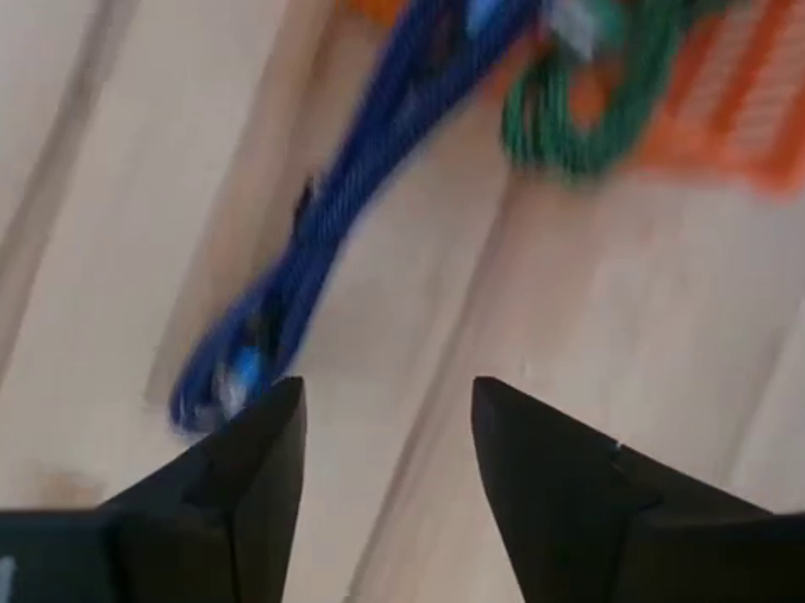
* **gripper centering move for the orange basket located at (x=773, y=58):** right: 5 inches, up: 3 inches
